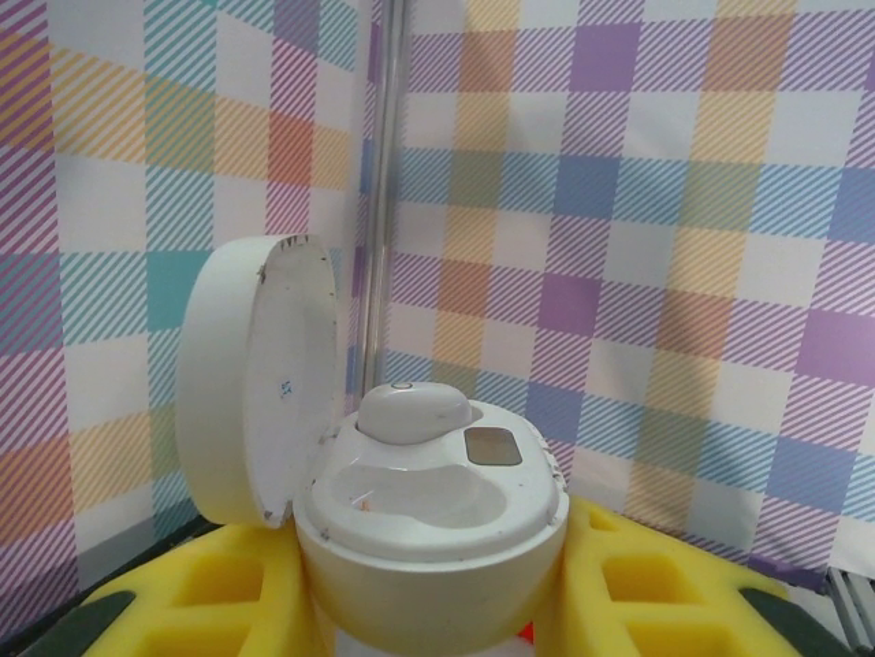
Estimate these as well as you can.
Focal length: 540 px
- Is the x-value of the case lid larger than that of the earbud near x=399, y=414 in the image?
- No
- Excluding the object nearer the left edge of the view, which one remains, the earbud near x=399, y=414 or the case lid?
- The earbud
